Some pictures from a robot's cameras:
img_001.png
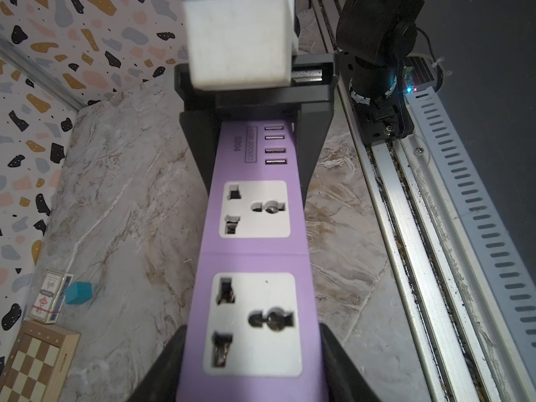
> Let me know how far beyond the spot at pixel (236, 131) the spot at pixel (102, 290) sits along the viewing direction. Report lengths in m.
about 0.256 m
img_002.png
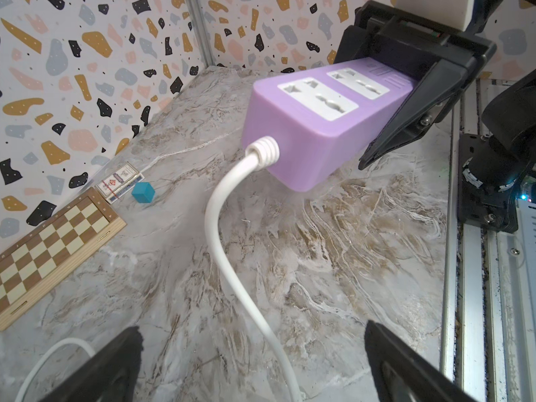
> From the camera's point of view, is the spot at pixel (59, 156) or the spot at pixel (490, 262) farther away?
the spot at pixel (59, 156)
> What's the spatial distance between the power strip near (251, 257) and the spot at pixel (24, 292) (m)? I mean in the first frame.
about 0.680 m
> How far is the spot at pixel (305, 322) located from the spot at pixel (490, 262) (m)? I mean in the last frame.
about 0.282 m
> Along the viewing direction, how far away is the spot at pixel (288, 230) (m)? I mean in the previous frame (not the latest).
about 0.105 m
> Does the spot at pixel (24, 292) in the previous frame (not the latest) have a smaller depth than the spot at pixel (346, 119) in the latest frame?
no
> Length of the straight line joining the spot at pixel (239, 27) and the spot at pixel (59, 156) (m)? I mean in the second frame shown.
about 0.605 m
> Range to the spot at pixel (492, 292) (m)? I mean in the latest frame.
about 0.322 m
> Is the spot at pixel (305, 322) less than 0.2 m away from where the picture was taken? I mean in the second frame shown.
no
